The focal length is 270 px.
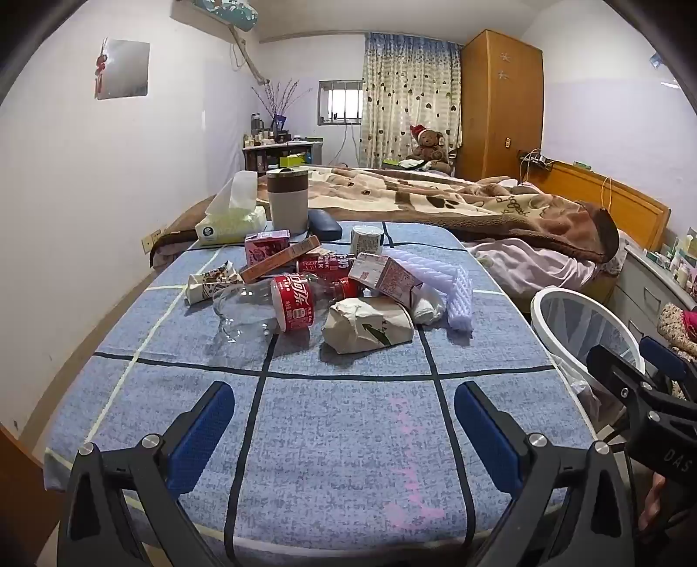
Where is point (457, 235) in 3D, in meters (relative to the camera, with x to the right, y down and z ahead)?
(0.314, -0.197, 0.690)

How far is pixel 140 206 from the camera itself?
3.547 ft

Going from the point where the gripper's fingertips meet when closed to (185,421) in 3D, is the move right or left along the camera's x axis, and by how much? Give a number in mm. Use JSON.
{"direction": "left", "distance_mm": 54}

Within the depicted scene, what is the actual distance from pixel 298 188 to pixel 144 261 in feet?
4.21

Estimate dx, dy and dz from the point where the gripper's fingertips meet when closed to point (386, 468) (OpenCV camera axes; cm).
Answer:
(2.9, 8.0, 3.2)

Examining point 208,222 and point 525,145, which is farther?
point 525,145

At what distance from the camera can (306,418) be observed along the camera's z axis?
0.20m

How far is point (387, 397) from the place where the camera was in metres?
0.22

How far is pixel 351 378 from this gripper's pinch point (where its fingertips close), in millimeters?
109

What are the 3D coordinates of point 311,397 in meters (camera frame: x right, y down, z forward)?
(-0.029, 0.077, 0.215)

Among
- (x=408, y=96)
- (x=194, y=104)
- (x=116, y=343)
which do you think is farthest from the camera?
(x=408, y=96)

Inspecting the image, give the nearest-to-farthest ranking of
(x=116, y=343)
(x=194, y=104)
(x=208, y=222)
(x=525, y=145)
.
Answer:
(x=116, y=343)
(x=208, y=222)
(x=194, y=104)
(x=525, y=145)

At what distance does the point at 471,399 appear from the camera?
0.303 ft

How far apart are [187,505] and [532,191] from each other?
1.62m

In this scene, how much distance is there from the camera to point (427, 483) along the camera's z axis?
151 millimetres

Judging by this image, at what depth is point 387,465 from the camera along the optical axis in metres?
0.17

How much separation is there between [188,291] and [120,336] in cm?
11.9

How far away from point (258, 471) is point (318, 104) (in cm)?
301.7

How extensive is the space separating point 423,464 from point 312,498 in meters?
0.08

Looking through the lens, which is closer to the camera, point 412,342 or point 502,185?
point 412,342

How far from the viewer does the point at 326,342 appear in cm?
25.6

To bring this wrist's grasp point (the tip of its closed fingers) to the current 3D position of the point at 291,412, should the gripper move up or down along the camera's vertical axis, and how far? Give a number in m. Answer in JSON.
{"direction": "down", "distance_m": 0.052}

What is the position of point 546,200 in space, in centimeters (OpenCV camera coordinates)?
(87.2, -45.4, 85.2)

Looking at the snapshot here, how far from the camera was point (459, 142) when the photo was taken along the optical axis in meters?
2.15

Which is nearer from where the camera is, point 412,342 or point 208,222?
point 412,342

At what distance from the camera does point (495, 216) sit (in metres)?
0.68

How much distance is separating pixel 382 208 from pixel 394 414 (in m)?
0.79
